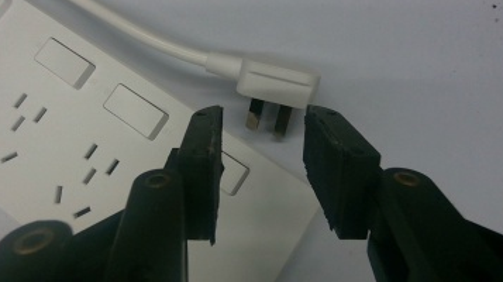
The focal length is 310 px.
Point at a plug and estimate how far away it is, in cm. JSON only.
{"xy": [279, 82], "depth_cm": 13.1}
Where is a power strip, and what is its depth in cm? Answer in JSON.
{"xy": [59, 123], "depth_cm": 14.2}
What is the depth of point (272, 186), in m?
0.13
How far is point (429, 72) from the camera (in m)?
0.16
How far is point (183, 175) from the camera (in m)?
0.07
